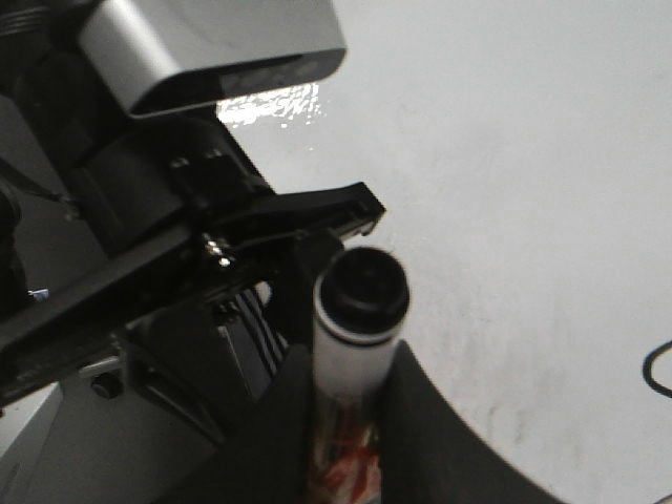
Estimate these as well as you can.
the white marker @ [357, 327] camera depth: 8 cm
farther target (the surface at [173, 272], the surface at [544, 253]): The surface at [544, 253]
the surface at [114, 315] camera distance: 15 cm
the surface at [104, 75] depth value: 14 cm
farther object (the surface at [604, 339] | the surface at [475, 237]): The surface at [475, 237]
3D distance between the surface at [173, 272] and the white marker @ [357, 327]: 9 cm
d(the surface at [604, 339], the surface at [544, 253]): 5 cm
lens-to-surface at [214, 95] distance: 15 cm
